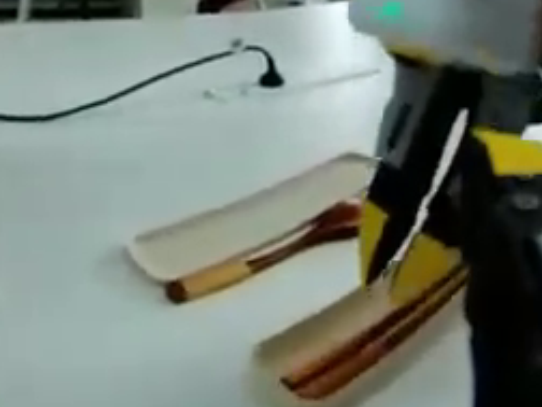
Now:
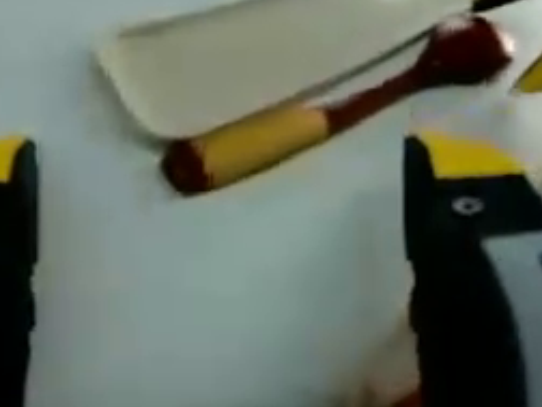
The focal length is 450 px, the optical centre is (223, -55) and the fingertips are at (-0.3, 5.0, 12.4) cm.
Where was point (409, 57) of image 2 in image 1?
[308, 228]
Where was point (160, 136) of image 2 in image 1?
[163, 280]
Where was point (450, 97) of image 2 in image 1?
[334, 246]
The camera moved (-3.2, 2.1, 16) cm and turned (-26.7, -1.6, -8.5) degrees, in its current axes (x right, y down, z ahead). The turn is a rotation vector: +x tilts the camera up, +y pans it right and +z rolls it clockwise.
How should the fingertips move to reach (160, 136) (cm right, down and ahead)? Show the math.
Same point in image 1: (163, 280)
Lens distortion: too large to triangulate
Estimated depth ≈ 13.0 cm
Right of the camera ≈ -2.0 cm
Down from the camera ≈ 5.9 cm
Offset = (right, down, depth) - fingertips = (-2.0, 5.9, 13.0) - (-0.3, 5.0, 12.4) = (-1.7, 0.9, 0.6) cm
Is that point where the fingertips would close? maybe
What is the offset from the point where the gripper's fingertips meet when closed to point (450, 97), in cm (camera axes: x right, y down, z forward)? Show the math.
Same point in image 1: (334, 246)
Lens distortion: too large to triangulate
Estimated depth ≈ 16.2 cm
Right of the camera ≈ 9.4 cm
Down from the camera ≈ 6.3 cm
Offset = (right, down, depth) - fingertips = (9.4, 6.3, 16.2) - (-0.3, 5.0, 12.4) = (9.7, 1.3, 3.8) cm
Is that point where the fingertips would close? no
